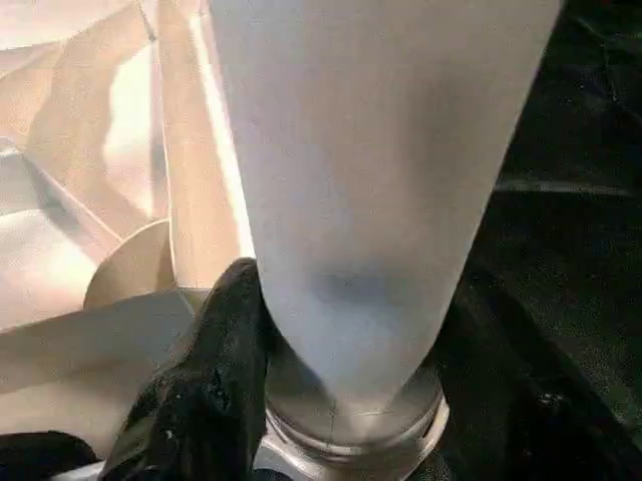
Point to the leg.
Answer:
(371, 181)

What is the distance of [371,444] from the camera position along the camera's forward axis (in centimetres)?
10.2
